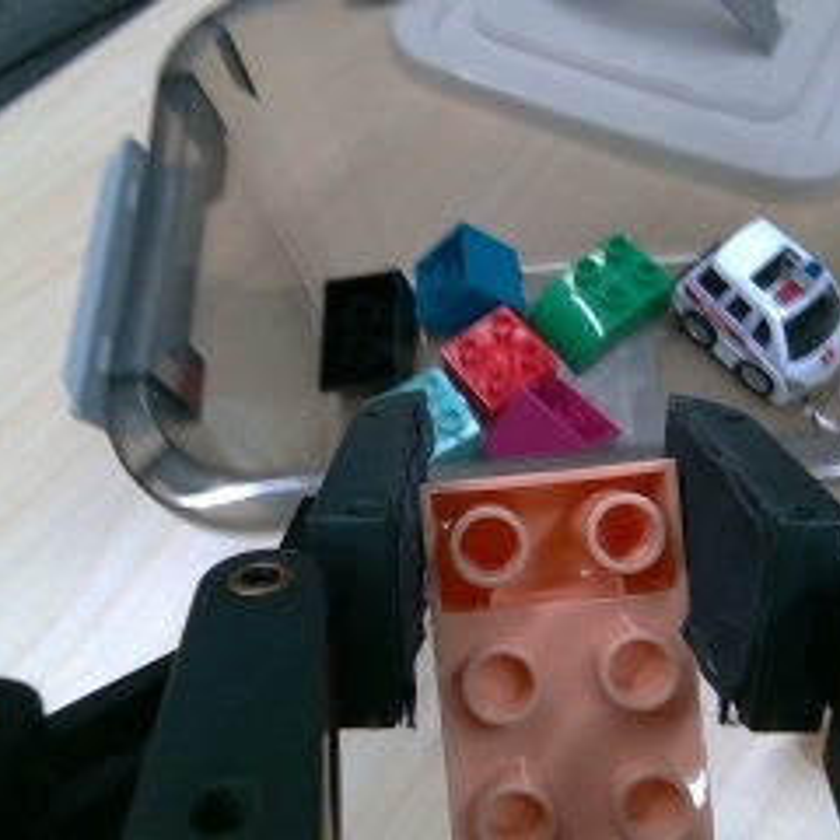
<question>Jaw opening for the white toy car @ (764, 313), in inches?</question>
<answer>2.5 in</answer>
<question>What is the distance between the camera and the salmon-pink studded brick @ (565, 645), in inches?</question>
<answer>3.6 in</answer>
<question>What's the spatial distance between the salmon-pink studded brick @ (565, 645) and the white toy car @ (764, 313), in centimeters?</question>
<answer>20.3 cm</answer>
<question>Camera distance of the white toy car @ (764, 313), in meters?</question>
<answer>0.263 m</answer>
